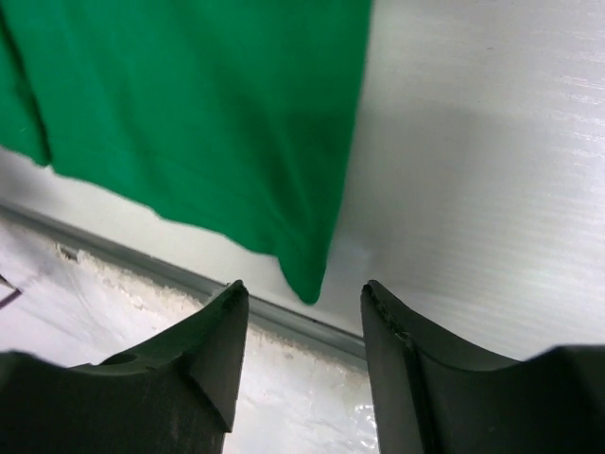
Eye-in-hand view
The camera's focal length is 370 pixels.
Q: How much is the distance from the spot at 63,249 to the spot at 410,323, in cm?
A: 26.9 centimetres
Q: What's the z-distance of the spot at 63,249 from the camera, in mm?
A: 270 millimetres
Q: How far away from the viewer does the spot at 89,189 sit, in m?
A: 0.211 metres
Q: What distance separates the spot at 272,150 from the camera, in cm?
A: 13.1 centimetres
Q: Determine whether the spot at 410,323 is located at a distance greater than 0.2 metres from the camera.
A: no
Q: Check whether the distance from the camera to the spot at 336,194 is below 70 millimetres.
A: no
